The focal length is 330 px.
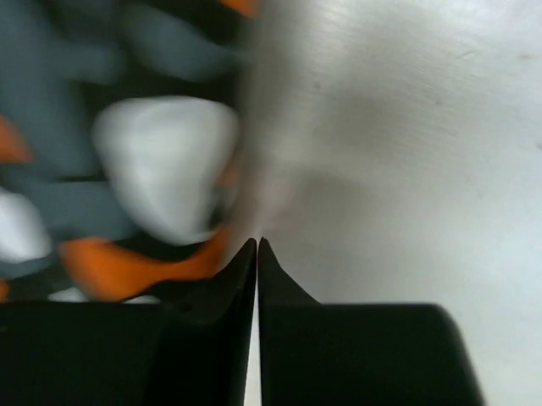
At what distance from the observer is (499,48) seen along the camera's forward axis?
9.2cm

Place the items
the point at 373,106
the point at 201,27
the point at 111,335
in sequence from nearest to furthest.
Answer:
the point at 111,335, the point at 201,27, the point at 373,106

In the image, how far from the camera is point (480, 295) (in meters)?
0.138

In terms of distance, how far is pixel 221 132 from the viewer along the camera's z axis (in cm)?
9.8

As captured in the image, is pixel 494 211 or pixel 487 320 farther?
pixel 487 320

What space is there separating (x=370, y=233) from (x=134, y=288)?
9.1 cm

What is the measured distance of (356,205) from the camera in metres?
0.132

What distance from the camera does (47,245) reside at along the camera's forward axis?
0.098 metres

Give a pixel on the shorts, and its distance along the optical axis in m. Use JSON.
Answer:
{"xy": [152, 161], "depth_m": 0.089}

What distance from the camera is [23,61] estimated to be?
0.076 metres

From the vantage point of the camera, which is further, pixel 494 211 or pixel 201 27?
pixel 494 211

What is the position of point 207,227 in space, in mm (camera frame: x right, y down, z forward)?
(-21, 6, 108)

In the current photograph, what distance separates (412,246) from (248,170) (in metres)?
0.074

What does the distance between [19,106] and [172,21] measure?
0.141 ft

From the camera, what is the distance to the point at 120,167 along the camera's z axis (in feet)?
0.291

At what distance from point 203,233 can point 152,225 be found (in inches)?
0.67

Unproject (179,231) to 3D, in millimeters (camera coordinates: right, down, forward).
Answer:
(-28, 7, 101)

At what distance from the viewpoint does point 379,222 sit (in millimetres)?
133
